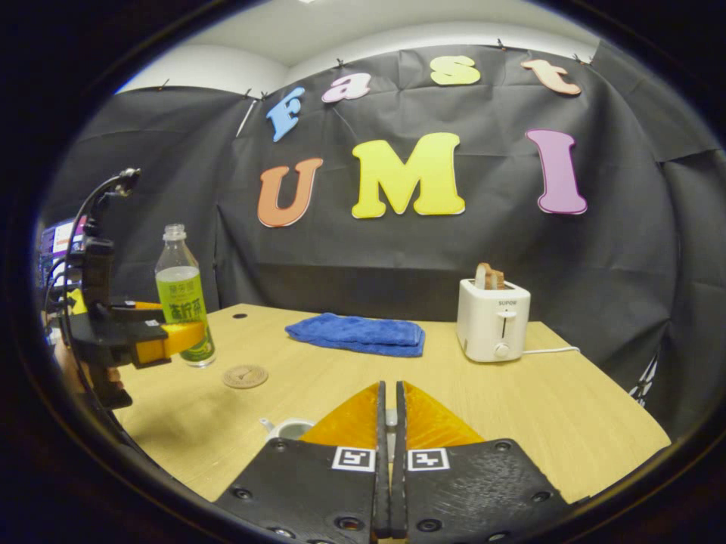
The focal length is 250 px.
does the blue towel seen at <358, 334> sit closer to the lens than the round brown coaster seen at <246, 375> does
Write 1 for yes and 0 for no. 0
Is pixel <594, 341> in front of the table seen at <530, 408>, as seen from the camera? Write 1 for yes and 0 for no. 0
From where the camera stands, is pixel <247, 421> or pixel <397, 343> closer? Pixel <247, 421>.
